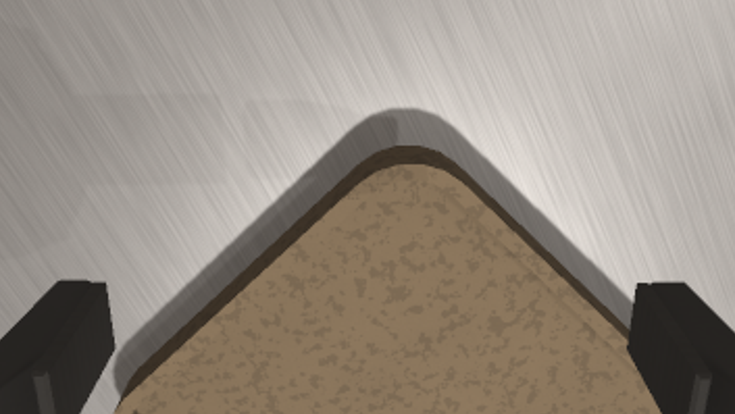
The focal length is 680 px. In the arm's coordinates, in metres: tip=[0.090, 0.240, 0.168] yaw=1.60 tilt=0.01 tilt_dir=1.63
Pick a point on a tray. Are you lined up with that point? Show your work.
Tray: pixel (400, 369)
Where the gripper would land: (367, 143)
Gap right in the picture: about 0.010 m
Gap up in the picture: about -0.069 m
Picture right, in the arm's axes = (cos(yaw), sin(yaw)) = (cos(1.60), sin(1.60)) = (-0.029, 1.000)
Picture up, in the arm's axes = (-sin(yaw), cos(yaw)) = (-1.000, -0.029)
Move = gap right * picture right + gap up * picture up = 0.010 * (-0.029, 1.000) + (-0.069) * (-1.000, -0.029) = (0.069, 0.012) m
Goal = tip + move = (0.090, 0.240) + (0.069, 0.012) = (0.159, 0.252) m
Length of the move = sqrt(0.069^2 + 0.012^2) = 0.070 m
Lined up (within 0.02 m)? 0.070 >= 0.02, so no
